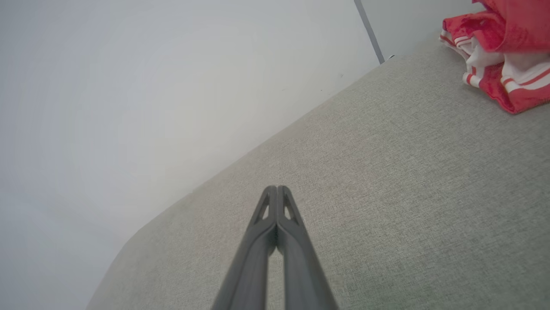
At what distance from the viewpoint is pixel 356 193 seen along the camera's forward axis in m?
0.214

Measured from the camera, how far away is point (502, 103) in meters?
0.180

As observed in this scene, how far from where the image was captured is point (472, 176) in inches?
6.31

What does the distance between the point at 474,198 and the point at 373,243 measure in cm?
8.0

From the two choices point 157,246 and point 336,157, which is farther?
point 157,246

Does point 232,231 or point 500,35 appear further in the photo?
point 232,231

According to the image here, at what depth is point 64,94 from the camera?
0.484 metres

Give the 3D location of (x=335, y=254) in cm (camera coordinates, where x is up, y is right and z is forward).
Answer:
(-8.8, 5.4, 18.6)

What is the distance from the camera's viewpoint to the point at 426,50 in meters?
0.322

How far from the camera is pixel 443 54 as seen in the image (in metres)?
0.288

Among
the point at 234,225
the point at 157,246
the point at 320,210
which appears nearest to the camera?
the point at 320,210

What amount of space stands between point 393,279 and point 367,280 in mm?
19

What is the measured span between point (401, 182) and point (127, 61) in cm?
56.8

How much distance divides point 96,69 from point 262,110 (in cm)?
39.3

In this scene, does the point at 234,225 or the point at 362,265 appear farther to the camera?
the point at 234,225

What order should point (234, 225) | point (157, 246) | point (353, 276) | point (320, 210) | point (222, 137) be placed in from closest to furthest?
1. point (353, 276)
2. point (320, 210)
3. point (234, 225)
4. point (157, 246)
5. point (222, 137)

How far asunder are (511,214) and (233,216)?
0.940ft

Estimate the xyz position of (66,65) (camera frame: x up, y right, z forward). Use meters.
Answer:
(0.198, -0.464, 0.455)

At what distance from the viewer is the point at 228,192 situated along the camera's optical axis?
0.378 metres

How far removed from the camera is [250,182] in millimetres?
353

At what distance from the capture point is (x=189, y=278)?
0.929 ft

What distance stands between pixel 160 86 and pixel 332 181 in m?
0.461

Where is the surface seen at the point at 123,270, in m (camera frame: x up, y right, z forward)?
(-0.262, -0.341, 0.468)
